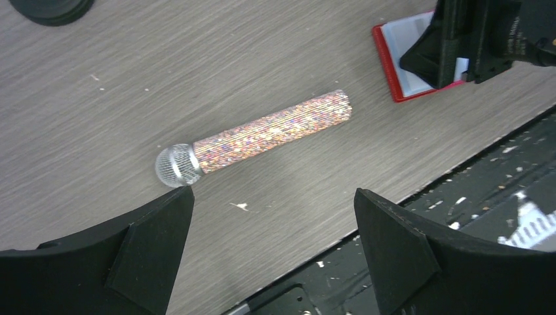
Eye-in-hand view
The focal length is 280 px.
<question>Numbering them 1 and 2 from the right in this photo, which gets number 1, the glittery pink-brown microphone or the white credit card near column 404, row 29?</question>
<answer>the white credit card</answer>
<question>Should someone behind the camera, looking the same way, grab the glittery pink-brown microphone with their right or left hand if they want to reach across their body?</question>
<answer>right</answer>
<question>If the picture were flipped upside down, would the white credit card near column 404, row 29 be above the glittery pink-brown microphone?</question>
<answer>no</answer>
